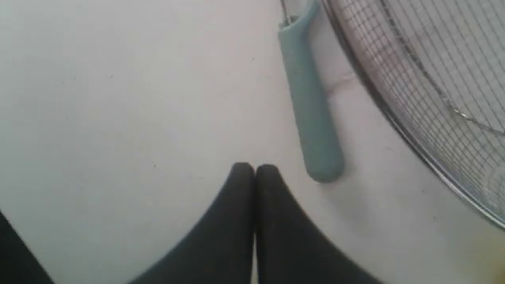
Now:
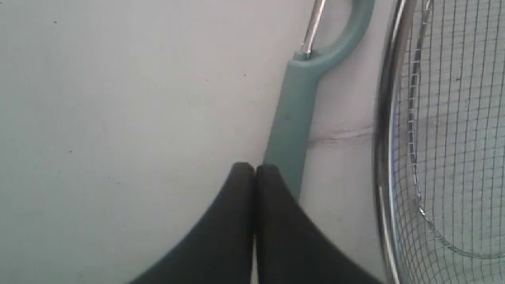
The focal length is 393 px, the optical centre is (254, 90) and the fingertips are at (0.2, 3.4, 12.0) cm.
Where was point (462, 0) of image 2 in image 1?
out of view
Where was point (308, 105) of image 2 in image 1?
[305, 57]
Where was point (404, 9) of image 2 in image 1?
out of view
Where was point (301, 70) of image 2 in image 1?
[287, 32]
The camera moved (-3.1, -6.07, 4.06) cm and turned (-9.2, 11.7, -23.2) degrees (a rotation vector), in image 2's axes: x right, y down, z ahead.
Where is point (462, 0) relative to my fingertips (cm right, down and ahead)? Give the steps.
In image 1: out of view, so can't triangulate
Estimated depth: about 20.7 cm
Right of the camera: about 10.8 cm
Down from the camera: about -4.7 cm
From the fingertips = (right, down, depth) - fingertips = (10.8, -4.7, 20.7) - (0.2, 3.4, 12.0) = (10.6, -8.1, 8.7) cm
Between the fingers? no
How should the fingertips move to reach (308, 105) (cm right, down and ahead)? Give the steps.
In image 1: (305, 57)
Lens distortion: small
Corrected for the turn = (305, 57) rotated by (9.2, -11.7, 23.2) degrees = (249, 1)
Parallax in y = 1 - 105 = -104 px
Pixels from centre = 1 - 90 = -89 px
Depth = (focal length * move down - pixels from centre * move ahead) / parallax = (393 * (-6.07) - (-89) * 4.06) / (-104) = (-2385.51 - (-361.34)) / (-104) = -2024.17 / (-104) = 19.5 cm
Right of the camera = (x - centre x) * depth / focal length = (308 - 254) * 19.5 / 393 = 2.7 cm
Down from the camera = (y - centre y) * depth / focal length = (105 - 90) * 19.5 / 393 = 0.7 cm
From the fingertips = (right, down, depth) - fingertips = (2.7, 0.7, 19.5) - (0.2, 3.4, 12.0) = (2.5, -2.7, 7.5) cm
Between the fingers? no
